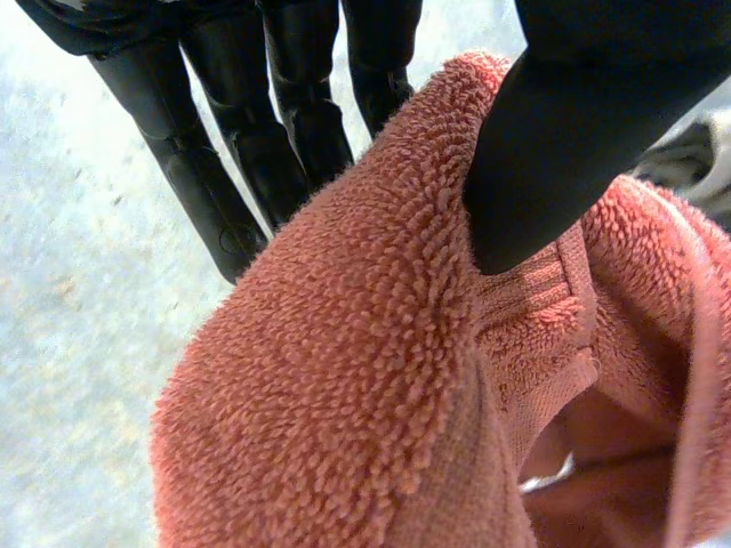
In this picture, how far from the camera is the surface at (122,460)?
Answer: 61.9 centimeters
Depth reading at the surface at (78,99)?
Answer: 62.7 centimeters
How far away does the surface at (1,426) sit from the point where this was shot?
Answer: 57.0 centimeters
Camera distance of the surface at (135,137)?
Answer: 65.2 centimeters
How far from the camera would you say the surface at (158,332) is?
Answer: 64.7 centimeters
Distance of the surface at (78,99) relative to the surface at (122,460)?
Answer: 51.1 centimeters
